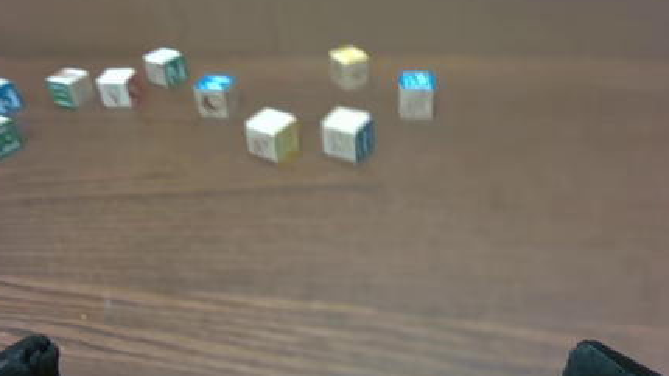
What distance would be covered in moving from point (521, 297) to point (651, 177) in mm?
168

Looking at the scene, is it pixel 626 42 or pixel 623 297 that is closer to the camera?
pixel 623 297

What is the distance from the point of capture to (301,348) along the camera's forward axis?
0.269m

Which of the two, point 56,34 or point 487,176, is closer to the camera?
point 487,176

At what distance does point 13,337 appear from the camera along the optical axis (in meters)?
0.283

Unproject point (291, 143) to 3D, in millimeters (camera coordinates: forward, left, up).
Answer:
(418, 36, 37)

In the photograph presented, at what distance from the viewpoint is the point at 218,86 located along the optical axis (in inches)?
18.20

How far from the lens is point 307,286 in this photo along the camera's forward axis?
30.4cm

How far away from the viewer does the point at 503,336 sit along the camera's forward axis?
0.269m

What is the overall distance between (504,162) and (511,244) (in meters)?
0.097

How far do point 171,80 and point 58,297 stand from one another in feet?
0.990

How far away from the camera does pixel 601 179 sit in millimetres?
376

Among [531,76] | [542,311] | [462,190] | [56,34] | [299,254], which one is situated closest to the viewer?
[542,311]

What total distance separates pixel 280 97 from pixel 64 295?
28.2 cm

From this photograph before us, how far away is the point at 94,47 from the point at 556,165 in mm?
575

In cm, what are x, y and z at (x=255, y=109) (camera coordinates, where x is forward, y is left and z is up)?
(49.2, 7.7, 7.7)

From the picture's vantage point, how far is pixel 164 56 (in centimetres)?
53.2

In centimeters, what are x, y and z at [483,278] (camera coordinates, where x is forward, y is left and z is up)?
(30.2, -8.8, -5.4)

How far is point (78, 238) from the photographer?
350 millimetres

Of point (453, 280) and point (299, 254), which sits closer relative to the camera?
point (453, 280)

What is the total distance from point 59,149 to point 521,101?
43.1 cm

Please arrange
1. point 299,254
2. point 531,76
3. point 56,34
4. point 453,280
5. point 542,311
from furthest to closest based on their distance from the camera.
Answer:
1. point 56,34
2. point 531,76
3. point 299,254
4. point 453,280
5. point 542,311

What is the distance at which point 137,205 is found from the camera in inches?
14.85
